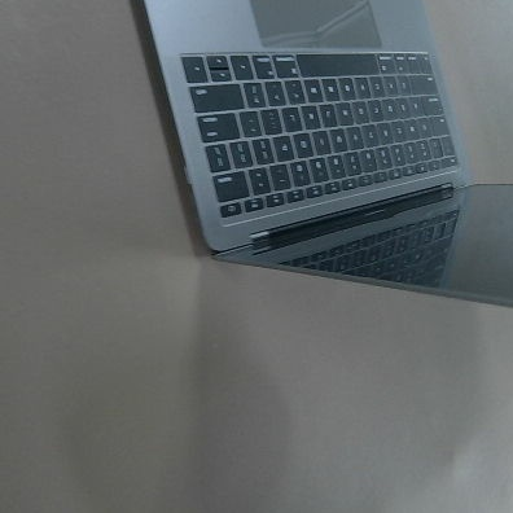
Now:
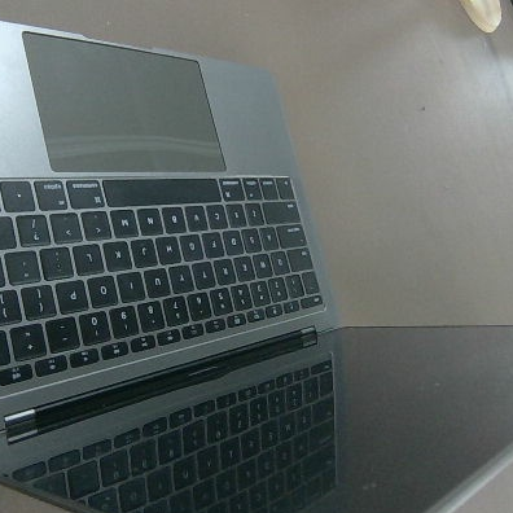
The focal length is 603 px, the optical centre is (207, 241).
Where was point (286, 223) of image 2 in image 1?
[428, 94]
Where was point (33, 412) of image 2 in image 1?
[267, 233]
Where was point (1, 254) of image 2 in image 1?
[237, 113]
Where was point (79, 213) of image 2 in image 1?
[283, 81]
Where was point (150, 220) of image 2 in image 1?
[331, 89]
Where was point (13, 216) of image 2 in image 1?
[241, 84]
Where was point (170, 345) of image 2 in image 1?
[350, 190]
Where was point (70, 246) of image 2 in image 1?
[279, 108]
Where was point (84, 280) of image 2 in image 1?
[290, 135]
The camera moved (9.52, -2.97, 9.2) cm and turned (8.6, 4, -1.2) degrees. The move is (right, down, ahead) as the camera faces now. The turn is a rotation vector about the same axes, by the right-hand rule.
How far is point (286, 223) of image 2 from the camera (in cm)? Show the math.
Match in image 1: (428, 94)
Lens distortion: small
With the camera's turn undone = (428, 94) rotated by (-8.6, -4, 1.2) degrees = (379, 193)
Parallax in x = 379 − 286 = 93 px
Pixels from centre = 379 − 207 = 172 px
Depth = (focal length × move right − pixels from centre × move ahead) ÷ parallax = (603 × 9.52 − 172 × 9.2) ÷ 93 = (5740.56 − 1582.4) ÷ 93 = 4158.16 ÷ 93 = 44.7 cm
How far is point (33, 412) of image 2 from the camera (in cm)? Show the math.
Match in image 1: (267, 233)
Lens distortion: small
With the camera's turn undone = (267, 233) rotated by (-8.6, -4, 1.2) degrees = (224, 325)
Parallax in x = 224 − 33 = 191 px
Pixels from centre = 224 − 207 = 17 px
Depth = (focal length × move right − pixels from centre × move ahead) ÷ parallax = (603 × 9.52 − 17 × 9.2) ÷ 191 = (5740.56 − 156.4) ÷ 191 = 5584.16 ÷ 191 = 29.2 cm
